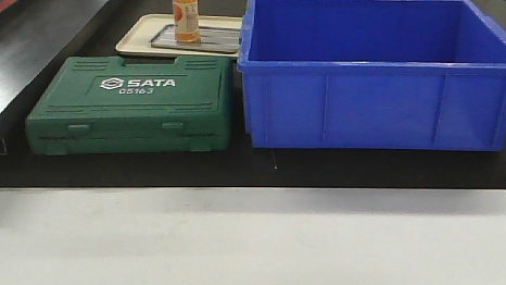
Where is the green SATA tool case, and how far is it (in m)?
(83, 106), 0.944 m
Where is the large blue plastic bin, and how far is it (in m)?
(331, 74), 0.863 m
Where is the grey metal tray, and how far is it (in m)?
(212, 38), 1.387 m
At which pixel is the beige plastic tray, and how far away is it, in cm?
(139, 40), 138.0 cm
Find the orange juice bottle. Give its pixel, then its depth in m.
(185, 3), 1.317 m
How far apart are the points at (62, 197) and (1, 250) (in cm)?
13.5
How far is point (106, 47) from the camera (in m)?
1.339
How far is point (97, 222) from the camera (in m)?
0.845
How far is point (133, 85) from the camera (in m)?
1.013
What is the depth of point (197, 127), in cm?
91.6
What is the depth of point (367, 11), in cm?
115.7
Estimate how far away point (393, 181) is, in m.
0.917
